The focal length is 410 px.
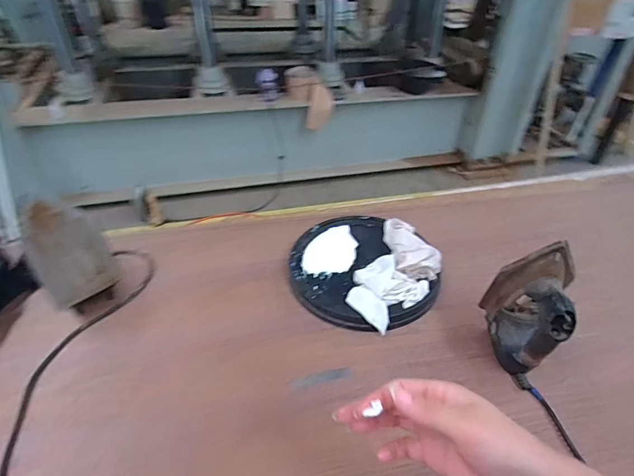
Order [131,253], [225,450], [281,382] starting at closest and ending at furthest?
[225,450]
[281,382]
[131,253]

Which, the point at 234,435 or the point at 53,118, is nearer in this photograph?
the point at 234,435

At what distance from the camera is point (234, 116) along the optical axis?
245.0 cm

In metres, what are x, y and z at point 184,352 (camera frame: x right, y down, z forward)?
(-0.237, 0.208, 0.760)

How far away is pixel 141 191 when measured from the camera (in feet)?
7.38

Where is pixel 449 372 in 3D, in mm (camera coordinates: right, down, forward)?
(237, 238, 712)

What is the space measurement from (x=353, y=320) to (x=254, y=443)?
266 millimetres

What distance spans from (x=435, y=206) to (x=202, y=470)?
75.2cm

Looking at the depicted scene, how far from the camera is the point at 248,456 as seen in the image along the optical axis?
62.7cm

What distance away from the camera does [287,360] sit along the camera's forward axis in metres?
0.76

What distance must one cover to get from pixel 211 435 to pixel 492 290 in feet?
1.77

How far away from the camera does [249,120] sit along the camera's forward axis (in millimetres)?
2436

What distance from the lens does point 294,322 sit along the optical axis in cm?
81.6

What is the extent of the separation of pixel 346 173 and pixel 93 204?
4.897ft

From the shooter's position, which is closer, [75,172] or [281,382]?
[281,382]

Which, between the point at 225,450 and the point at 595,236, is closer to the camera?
the point at 225,450

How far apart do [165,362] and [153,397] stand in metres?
0.07

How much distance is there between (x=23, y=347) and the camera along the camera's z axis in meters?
0.75

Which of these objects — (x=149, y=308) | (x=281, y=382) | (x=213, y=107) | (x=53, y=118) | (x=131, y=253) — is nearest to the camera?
(x=281, y=382)

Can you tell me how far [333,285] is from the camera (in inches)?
32.65

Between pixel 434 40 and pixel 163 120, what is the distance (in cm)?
172.4

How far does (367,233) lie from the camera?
96.5cm

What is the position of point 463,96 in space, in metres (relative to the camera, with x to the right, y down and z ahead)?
(0.950, -0.912, 2.593)
